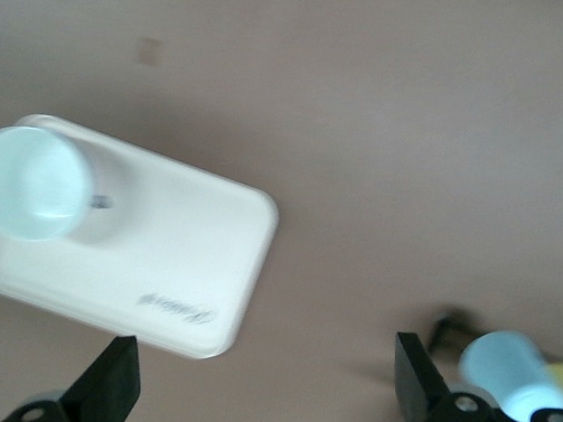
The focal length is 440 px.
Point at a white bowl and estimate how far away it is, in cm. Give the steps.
Pixel: (30, 184)
Edge pixels: (29, 127), (29, 240)
Span in pixels = 240 - 127 = 113 px
Real span ~ 12.0 cm
Depth = focal length * real span / span in pixels = 440 * 12.0 / 113 = 46.7 cm
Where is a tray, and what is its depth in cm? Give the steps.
Pixel: (159, 262)
Edge pixels: (96, 324), (154, 154)
Span in pixels = sqrt((154 - 96)**2 + (324 - 154)**2) = 180 px
Real span ~ 22.4 cm
Depth = focal length * real span / span in pixels = 440 * 22.4 / 180 = 54.8 cm
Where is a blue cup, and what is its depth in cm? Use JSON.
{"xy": [505, 371], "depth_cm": 42.6}
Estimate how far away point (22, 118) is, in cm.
49.0
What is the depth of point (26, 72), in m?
0.483
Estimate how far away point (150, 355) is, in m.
0.536
